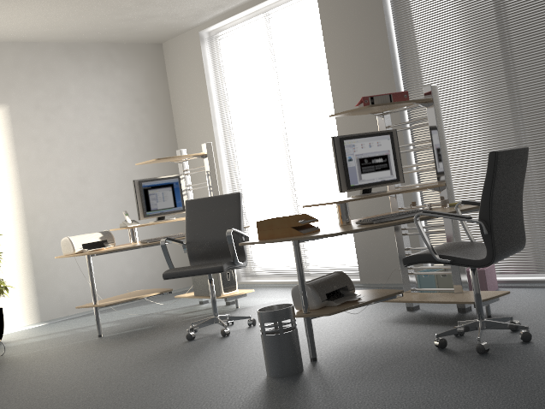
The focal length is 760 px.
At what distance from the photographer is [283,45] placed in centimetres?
780

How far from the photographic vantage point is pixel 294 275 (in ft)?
26.1

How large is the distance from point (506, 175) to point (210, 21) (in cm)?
521

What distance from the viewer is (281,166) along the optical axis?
8083 millimetres

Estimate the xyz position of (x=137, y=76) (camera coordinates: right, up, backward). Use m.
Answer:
(-1.59, 1.51, -9.01)

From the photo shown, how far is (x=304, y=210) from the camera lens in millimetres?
7700

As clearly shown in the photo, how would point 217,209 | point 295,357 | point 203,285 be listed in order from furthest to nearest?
point 203,285 → point 217,209 → point 295,357

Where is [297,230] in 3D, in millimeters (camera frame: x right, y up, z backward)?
(147, -152, -4460)

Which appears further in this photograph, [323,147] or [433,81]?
[323,147]

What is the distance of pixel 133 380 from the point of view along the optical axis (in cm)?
474

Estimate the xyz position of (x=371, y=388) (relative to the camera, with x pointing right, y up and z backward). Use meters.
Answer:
(0.48, -0.89, -3.67)

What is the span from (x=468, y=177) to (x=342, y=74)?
1.61 metres

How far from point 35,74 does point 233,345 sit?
4.42 meters

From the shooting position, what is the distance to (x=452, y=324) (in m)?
4.81

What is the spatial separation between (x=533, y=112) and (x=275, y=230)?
2319 millimetres

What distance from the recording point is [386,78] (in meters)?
6.51

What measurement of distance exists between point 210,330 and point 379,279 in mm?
1717

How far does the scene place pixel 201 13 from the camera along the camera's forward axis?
8026 mm

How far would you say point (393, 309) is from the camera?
5.68 metres

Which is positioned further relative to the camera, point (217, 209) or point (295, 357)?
point (217, 209)

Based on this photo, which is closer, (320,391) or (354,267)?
(320,391)

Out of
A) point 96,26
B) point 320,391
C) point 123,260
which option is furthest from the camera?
point 123,260

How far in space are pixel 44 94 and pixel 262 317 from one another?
508 centimetres
